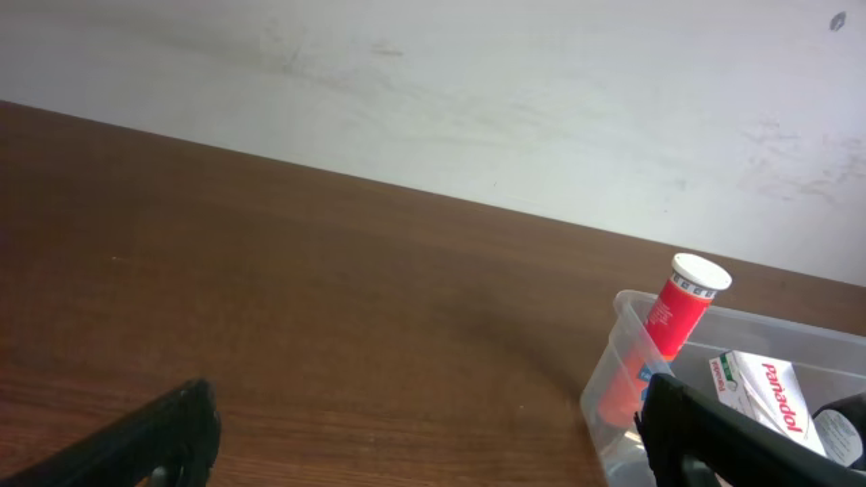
I need to know which of the white carton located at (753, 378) and the white cap is closer to the gripper fingertips.
Answer:
the white cap
teleop check: sideways distance from claw to the container located at (826, 352)?
Answer:
right 30.1 centimeters
How far in front of the tool tip does the container located at (826, 352) sit along the gripper's axis, ignoring sideways offset?
Answer:
around 19.3 centimeters
